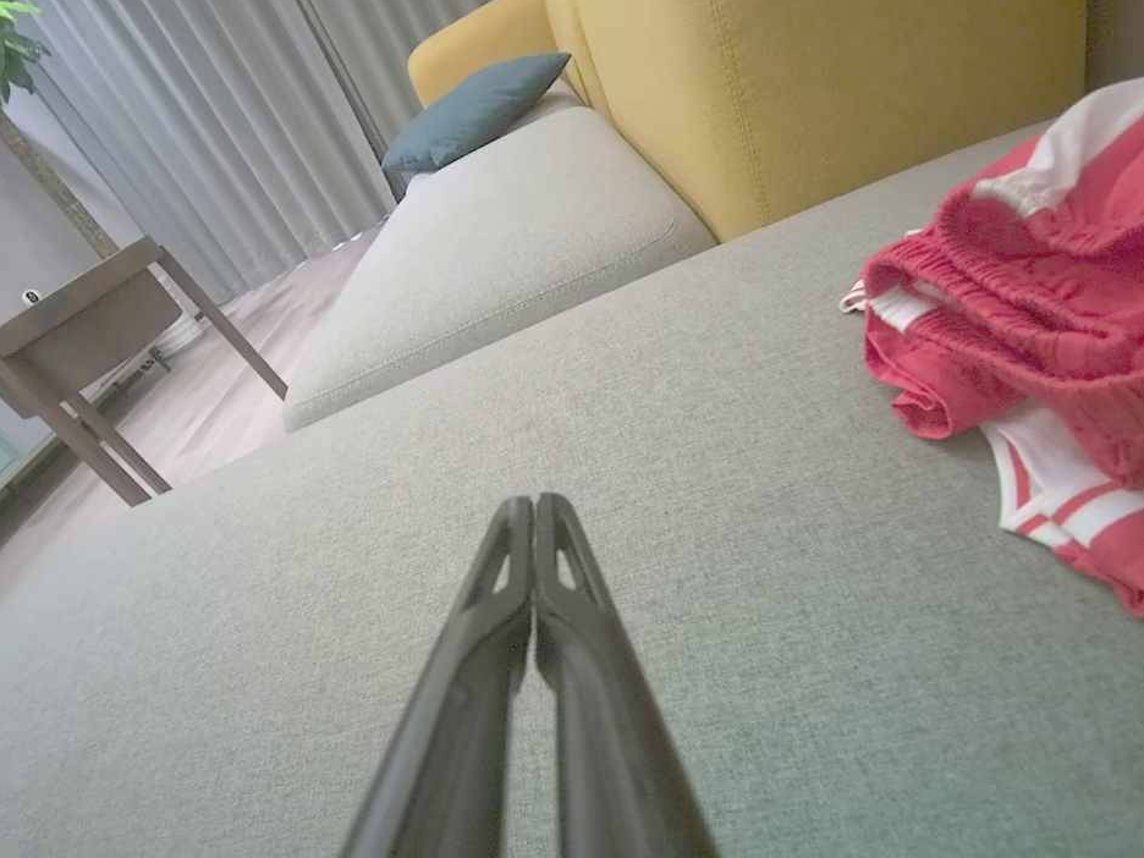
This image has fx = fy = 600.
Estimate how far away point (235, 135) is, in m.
3.421
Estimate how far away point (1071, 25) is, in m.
0.453
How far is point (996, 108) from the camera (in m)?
0.483
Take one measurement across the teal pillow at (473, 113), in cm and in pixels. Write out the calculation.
Real size ~ 61.9 cm
Opposite edges: (386, 176), (559, 53)
Apparent size = sqrt((559 - 386)**2 + (176 - 53)**2) = 212 px
